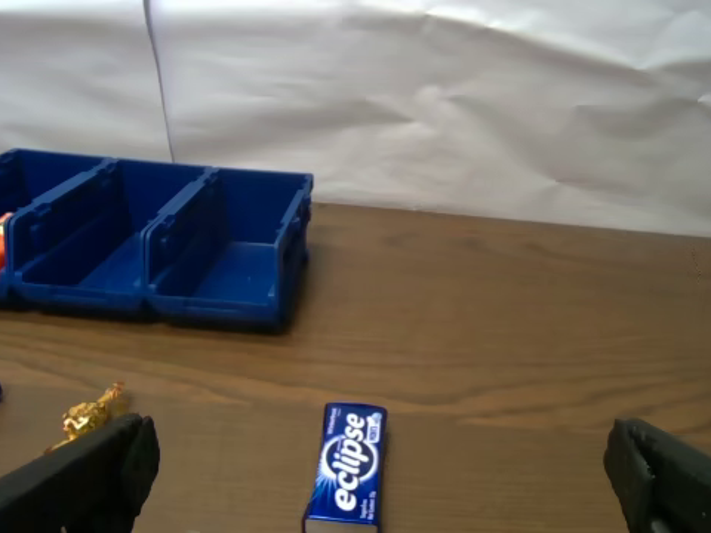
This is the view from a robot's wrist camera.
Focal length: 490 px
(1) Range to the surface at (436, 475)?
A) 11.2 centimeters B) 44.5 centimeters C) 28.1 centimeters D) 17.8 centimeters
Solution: C
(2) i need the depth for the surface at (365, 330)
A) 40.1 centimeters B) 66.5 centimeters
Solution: A
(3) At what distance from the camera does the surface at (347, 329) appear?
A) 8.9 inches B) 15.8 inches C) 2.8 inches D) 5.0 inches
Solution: B
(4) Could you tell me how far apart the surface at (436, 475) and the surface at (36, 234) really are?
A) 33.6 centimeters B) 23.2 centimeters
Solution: A
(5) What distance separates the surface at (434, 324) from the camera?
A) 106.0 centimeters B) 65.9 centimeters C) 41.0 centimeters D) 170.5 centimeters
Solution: C
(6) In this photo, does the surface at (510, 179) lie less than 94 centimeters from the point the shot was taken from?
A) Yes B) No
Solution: A
